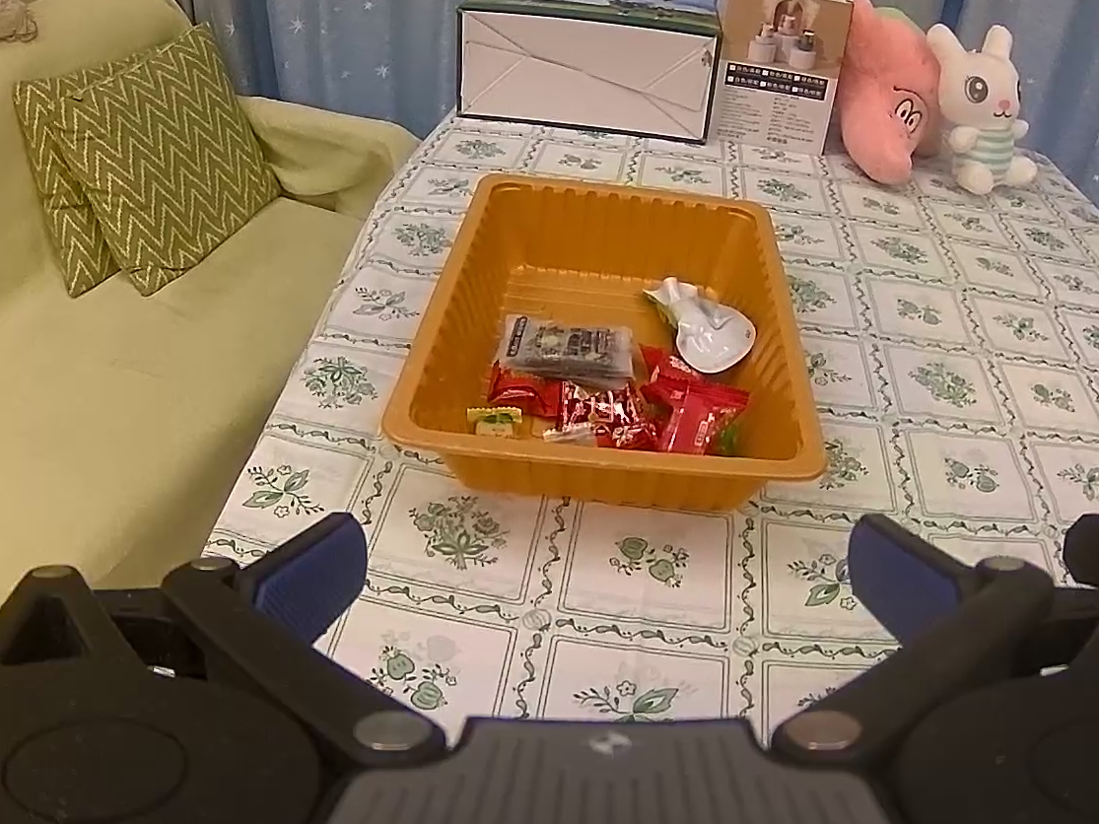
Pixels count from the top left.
1. Image-space vertical direction needed to move the white bunny plush onto the orange tray near (554, 249): up or down?
down
2. Determine if the orange tray near (554, 249) sits right or left of the white bunny plush in the picture.
left
3. With an aperture of 0.1 metres, is the gripper too narrow for the orange tray near (554, 249)?
Yes
